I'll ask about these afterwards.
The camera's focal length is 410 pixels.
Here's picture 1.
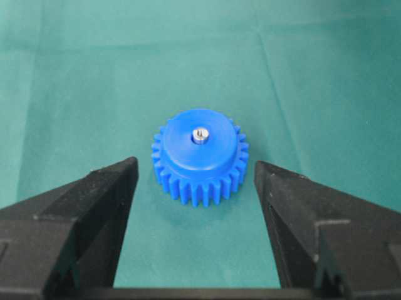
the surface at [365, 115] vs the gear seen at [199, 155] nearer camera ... gear seen at [199, 155]
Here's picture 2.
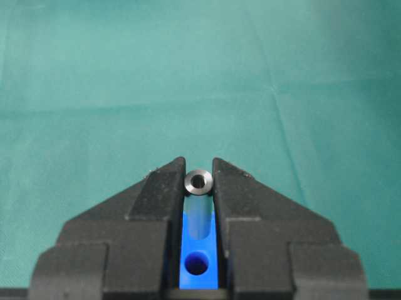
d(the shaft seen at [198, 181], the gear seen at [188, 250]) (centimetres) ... 9.3
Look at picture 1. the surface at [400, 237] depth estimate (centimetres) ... 8.7
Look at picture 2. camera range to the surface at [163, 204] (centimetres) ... 10.4
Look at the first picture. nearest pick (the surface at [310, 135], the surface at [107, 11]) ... surface at [310, 135]
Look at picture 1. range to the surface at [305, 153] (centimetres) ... 35.9
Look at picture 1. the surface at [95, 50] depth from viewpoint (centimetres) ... 43.2
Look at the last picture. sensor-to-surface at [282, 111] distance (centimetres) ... 34.4
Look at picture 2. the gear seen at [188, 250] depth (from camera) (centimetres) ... 22.9
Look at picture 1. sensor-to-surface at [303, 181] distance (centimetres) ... 12.4
